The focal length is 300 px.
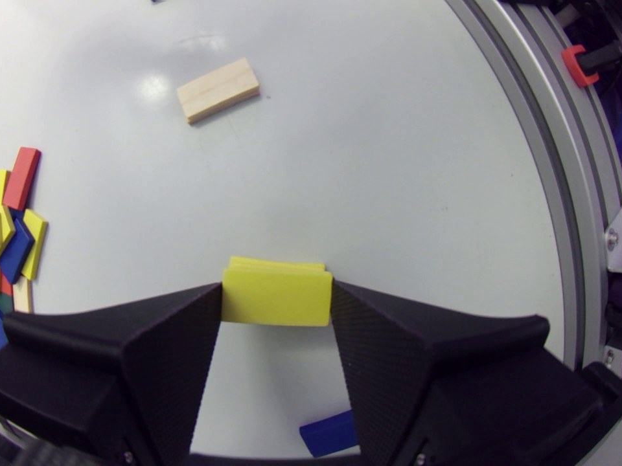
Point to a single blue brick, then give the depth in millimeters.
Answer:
[330,432], 131 millimeters

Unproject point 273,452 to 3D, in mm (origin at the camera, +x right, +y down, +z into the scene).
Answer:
(-17, 131, 138)

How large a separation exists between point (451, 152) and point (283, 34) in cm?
11.4

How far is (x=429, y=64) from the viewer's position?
0.472ft

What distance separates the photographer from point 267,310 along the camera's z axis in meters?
0.14

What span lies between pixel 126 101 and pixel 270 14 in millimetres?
99

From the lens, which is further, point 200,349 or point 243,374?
point 243,374

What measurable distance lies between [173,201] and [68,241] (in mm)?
75

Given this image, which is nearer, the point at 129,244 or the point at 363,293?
the point at 363,293

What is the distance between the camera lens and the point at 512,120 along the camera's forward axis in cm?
14.9

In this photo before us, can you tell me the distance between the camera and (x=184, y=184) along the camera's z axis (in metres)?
0.13

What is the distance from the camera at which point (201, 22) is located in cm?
13.3

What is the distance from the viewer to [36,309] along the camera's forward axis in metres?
0.12

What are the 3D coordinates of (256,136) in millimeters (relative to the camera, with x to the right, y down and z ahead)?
(-26, -47, 136)

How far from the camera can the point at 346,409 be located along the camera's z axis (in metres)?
0.14

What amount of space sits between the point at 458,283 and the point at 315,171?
98 millimetres

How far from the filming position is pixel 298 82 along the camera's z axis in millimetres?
138

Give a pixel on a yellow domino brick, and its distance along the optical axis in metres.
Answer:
(276, 299), 0.139 metres
